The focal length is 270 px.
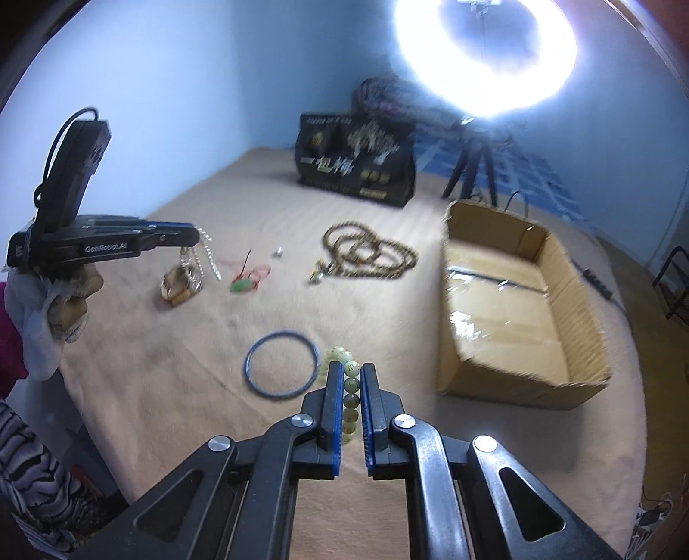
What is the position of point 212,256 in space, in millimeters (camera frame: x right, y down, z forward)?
(-195, -62, 347)

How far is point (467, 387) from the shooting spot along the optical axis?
0.186 m

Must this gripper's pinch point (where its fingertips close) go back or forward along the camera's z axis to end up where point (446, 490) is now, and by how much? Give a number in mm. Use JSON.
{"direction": "back", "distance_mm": 84}

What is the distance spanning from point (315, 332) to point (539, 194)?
0.800 meters

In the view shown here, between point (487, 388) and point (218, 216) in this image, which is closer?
point (487, 388)

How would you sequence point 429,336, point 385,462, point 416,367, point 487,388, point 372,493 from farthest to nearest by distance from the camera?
point 429,336, point 416,367, point 487,388, point 372,493, point 385,462

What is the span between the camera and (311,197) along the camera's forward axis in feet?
1.521

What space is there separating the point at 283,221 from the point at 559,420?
45.8 cm

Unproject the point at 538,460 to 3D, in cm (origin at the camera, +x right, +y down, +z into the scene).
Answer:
(17.1, 14.4, 15.7)

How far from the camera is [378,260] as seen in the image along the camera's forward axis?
0.335 meters

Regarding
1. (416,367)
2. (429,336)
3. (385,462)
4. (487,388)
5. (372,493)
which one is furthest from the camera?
(429,336)

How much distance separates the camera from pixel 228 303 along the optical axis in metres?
0.286

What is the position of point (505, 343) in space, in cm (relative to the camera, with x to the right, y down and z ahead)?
(16.3, 4.5, 23.6)

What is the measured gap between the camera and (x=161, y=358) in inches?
9.23

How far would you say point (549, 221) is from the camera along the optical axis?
0.453 metres

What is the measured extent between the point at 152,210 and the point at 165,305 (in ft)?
1.223

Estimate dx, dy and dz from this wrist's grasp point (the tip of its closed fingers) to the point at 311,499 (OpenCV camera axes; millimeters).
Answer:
(-27, 112, 25)

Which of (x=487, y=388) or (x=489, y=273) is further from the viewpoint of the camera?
(x=489, y=273)

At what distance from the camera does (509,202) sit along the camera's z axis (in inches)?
19.42

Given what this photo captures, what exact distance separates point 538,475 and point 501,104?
46.1 centimetres

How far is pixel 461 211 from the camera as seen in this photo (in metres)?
0.337

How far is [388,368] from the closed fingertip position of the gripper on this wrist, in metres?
0.112

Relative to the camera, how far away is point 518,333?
0.247 metres

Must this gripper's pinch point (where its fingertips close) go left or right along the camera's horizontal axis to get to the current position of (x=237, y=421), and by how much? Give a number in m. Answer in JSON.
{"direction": "left", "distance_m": 0.095}

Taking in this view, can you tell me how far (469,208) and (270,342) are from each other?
1.023 feet

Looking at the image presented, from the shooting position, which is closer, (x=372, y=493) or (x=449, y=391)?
(x=372, y=493)

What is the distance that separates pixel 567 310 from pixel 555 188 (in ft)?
2.709
